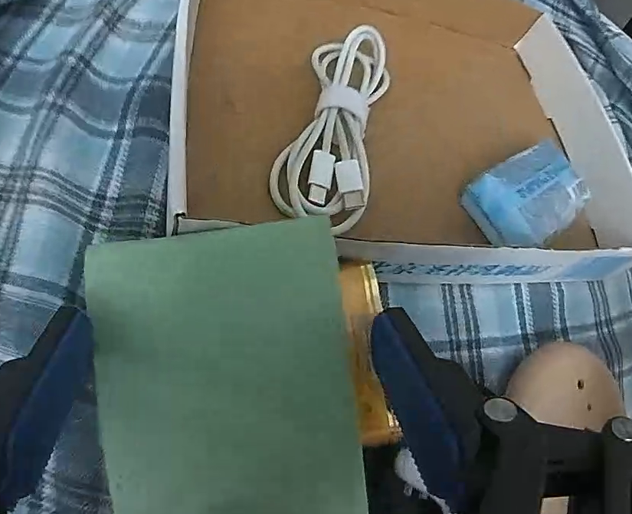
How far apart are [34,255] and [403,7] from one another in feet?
0.821

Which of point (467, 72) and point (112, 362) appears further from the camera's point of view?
point (467, 72)

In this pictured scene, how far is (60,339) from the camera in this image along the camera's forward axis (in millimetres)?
89

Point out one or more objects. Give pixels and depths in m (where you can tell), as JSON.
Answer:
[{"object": "cardboard tray", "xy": [570, 79], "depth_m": 0.259}, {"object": "blue tissue packet", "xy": [524, 194], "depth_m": 0.200}, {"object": "white cable", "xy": [332, 125]}]

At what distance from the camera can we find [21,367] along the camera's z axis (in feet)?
0.255

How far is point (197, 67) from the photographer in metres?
0.200

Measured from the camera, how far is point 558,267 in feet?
0.636

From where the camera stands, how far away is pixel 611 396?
0.188 metres

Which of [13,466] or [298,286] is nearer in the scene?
[13,466]

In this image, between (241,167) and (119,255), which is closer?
(119,255)

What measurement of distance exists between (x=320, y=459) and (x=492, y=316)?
115 millimetres

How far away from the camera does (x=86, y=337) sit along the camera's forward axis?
0.101 meters

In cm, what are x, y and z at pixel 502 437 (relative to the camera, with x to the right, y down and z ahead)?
(3.4, 3.3, 7.6)

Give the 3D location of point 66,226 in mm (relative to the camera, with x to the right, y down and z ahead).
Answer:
(-90, -9, 153)

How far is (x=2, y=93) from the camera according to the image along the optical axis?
0.167 meters

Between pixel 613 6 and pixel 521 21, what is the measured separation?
195.0cm

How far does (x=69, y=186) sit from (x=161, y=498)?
0.117 meters

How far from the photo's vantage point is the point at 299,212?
180 mm
